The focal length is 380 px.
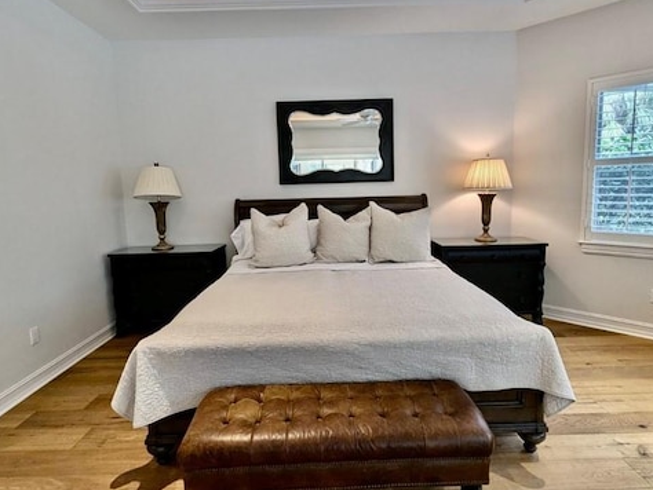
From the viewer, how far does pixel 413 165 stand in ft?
12.4

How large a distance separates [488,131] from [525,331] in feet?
8.52

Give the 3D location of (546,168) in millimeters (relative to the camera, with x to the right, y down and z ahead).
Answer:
(2110, -742, 3604)

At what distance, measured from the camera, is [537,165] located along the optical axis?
365 centimetres

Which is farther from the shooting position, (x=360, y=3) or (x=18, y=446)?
(x=360, y=3)

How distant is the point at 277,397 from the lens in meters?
1.64

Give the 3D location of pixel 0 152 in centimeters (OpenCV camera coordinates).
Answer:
(-203, -58, 234)

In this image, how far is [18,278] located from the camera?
2502mm

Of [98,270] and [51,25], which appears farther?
[98,270]

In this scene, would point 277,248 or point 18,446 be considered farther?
point 277,248

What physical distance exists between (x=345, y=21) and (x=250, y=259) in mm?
2226

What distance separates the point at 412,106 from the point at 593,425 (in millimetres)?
2896

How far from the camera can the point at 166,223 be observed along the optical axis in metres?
3.74

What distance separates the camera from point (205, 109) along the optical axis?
3.65 meters

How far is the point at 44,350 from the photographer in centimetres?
273

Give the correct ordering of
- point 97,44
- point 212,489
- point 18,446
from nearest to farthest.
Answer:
1. point 212,489
2. point 18,446
3. point 97,44

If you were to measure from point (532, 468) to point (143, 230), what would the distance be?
12.0 ft

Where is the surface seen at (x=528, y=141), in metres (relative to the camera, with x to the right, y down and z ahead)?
(1.99, -1.03, 3.68)

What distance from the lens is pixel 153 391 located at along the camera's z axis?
173 cm

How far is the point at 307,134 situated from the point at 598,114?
2.61 m

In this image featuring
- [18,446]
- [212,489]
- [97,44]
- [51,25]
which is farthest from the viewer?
[97,44]

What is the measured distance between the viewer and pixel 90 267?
326 centimetres

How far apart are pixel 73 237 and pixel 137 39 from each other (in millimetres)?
1959
